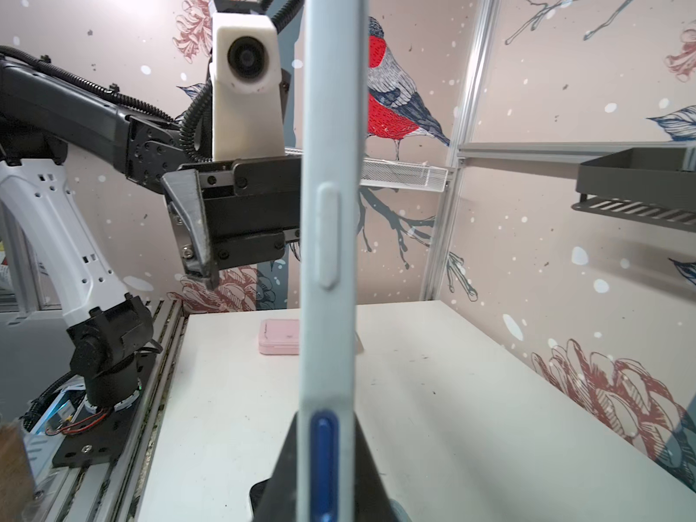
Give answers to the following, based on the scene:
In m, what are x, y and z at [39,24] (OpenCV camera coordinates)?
(-0.560, -0.400, 0.480)

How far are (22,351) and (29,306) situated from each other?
0.518 feet

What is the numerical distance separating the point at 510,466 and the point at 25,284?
95.2 cm

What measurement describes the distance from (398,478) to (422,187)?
1.917 ft

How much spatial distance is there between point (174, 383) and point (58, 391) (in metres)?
0.161

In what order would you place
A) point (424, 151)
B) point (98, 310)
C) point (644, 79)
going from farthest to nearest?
point (424, 151), point (644, 79), point (98, 310)

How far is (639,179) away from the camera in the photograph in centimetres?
37.6

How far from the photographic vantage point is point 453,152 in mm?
841

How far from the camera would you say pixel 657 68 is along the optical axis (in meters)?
0.498

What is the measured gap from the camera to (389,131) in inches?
30.62

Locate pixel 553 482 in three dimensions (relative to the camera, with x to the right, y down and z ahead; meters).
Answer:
(0.275, 0.279, 0.425)

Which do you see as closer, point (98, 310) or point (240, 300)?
point (98, 310)

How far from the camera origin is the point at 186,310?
733 millimetres

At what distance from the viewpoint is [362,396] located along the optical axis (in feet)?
1.689

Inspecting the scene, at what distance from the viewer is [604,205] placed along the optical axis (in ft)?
1.474

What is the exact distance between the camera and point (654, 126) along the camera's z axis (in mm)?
503

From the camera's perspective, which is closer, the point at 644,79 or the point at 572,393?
the point at 644,79

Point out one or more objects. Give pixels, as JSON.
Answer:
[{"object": "case", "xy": [333, 226]}]
